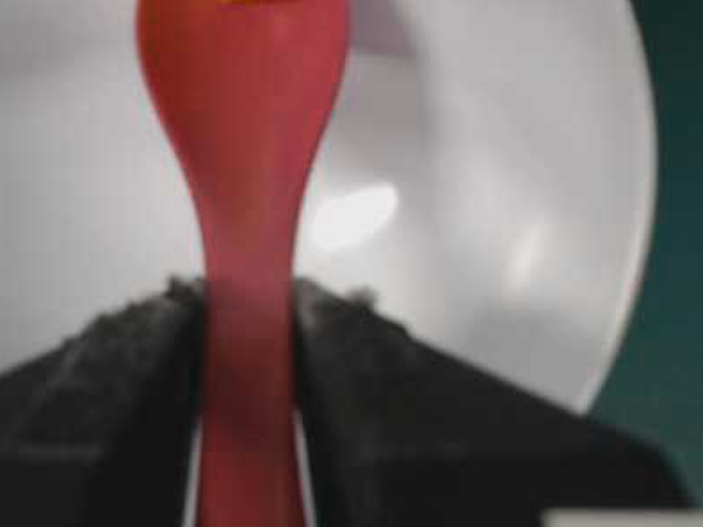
Input: Distance, the surface at (29, 346) to the surface at (513, 8)? I need it in millimetres.
Output: 115
Input: distance from the surface at (255, 495) to the surface at (271, 299)? I need it in millimetres.
Output: 28
Input: From this vantage point, how far off is the surface at (513, 8)? I need it in millimetres.
Output: 200
Input: how far the surface at (534, 104) from the surface at (499, 177)
I need it in millimetres.
Output: 15
